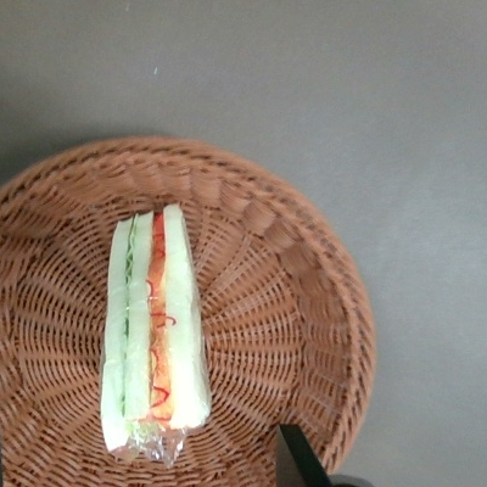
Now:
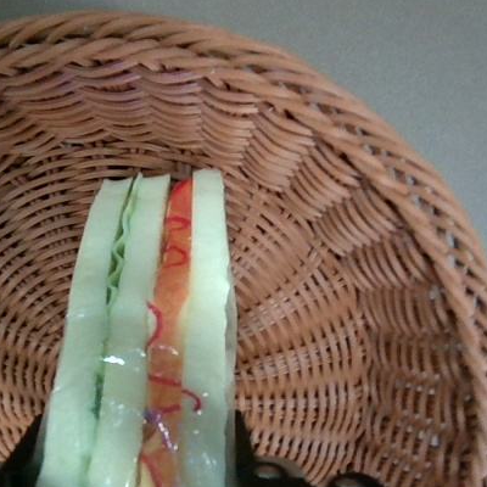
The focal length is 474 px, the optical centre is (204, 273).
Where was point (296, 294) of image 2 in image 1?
[240, 263]
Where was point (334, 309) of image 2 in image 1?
[265, 268]
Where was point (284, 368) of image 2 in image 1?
[243, 309]
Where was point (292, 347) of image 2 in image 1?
[245, 295]
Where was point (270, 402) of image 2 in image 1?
[240, 331]
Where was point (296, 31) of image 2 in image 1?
[207, 116]
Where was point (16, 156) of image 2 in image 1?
[65, 219]
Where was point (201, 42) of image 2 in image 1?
[152, 145]
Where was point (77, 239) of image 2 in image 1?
[107, 257]
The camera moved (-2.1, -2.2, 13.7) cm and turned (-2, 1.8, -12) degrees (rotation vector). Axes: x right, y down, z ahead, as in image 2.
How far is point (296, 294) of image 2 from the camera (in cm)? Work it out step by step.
In image 1: (240, 263)
Lens distortion: small
With the camera's turn undone = (240, 263) rotated by (2, -1.8, 12) degrees = (228, 253)
Parallax in x = 228 − 296 = -68 px
Pixels from centre = 228 − 204 = 24 px
Depth = (focal length × move right − pixels from centre × move ahead) / parallax = (474 × (-2.1) − 24 × 13.7) / (-68) = (-995.4 − 328.8) / (-68) = -1324.2 / (-68) = 19.5 cm
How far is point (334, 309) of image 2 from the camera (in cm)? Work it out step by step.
In image 1: (265, 268)
Lens distortion: small
With the camera's turn undone = (265, 268) rotated by (2, -1.8, 12) degrees = (251, 263)
Parallax in x = 251 − 334 = -83 px
Pixels from centre = 251 − 204 = 47 px
Depth = (focal length × move right − pixels from centre × move ahead) / parallax = (474 × (-2.1) − 47 × 13.7) / (-83) = (-995.4 − 643.9) / (-83) = -1639.3 / (-83) = 19.8 cm
